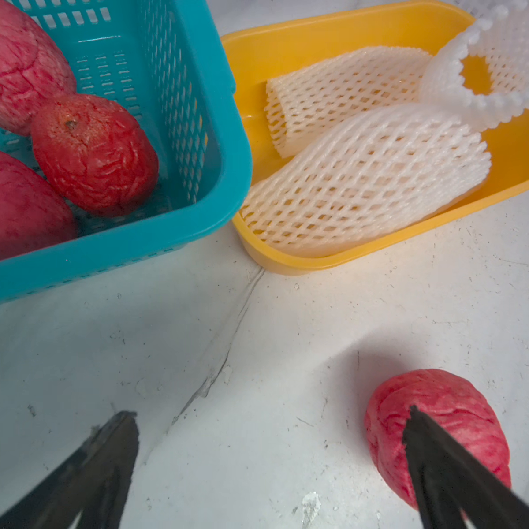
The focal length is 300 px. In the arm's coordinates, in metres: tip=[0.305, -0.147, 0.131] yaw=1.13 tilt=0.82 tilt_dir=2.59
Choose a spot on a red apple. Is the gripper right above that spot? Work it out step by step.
Red apple: at (96, 157)
Where the gripper would land: (257, 400)
Offset right in the picture ≈ -0.097 m
Offset up in the picture ≈ 0.124 m
Picture right, in the arm's axes = (cos(yaw), sin(yaw)) = (cos(1.13), sin(1.13)) = (0.427, 0.904)
Picture up, in the arm's axes = (-sin(yaw), cos(yaw)) = (-0.904, 0.427)
Move = offset right · picture right + offset up · picture up = -0.097 · (0.427, 0.904) + 0.124 · (-0.904, 0.427) = (-0.154, -0.035) m
Target = tip + move = (0.305, -0.147) + (-0.154, -0.035) = (0.151, -0.182) m
Distance to move = √((-0.154)² + (-0.035)²) = 0.158 m
Lined up (within 0.02 m)? 0.158 ≥ 0.02, so no
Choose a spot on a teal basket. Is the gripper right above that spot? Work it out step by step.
Teal basket: at (178, 103)
Where the gripper would land: (257, 400)
Offset right in the picture ≈ -0.055 m
Offset up in the picture ≈ 0.161 m
Picture right, in the arm's axes = (cos(yaw), sin(yaw)) = (cos(1.13), sin(1.13)) = (0.427, 0.904)
Picture up, in the arm's axes = (-sin(yaw), cos(yaw)) = (-0.904, 0.427)
Move = offset right · picture right + offset up · picture up = -0.055 · (0.427, 0.904) + 0.161 · (-0.904, 0.427) = (-0.169, 0.019) m
Target = tip + move = (0.305, -0.147) + (-0.169, 0.019) = (0.136, -0.128) m
Distance to move = √((-0.169)² + 0.019²) = 0.170 m
Lined up (within 0.02 m)? 0.170 ≥ 0.02, so no
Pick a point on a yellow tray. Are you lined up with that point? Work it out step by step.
Yellow tray: at (270, 50)
Where the gripper would land: (257, 400)
Offset right in the picture ≈ 0.002 m
Offset up in the picture ≈ 0.222 m
Picture right, in the arm's axes = (cos(yaw), sin(yaw)) = (cos(1.13), sin(1.13)) = (0.427, 0.904)
Picture up, in the arm's axes = (-sin(yaw), cos(yaw)) = (-0.904, 0.427)
Move = offset right · picture right + offset up · picture up = 0.002 · (0.427, 0.904) + 0.222 · (-0.904, 0.427) = (-0.200, 0.097) m
Target = tip + move = (0.305, -0.147) + (-0.200, 0.097) = (0.105, -0.050) m
Distance to move = √((-0.200)² + 0.097²) = 0.222 m
Lined up (within 0.02 m)? 0.222 ≥ 0.02, so no
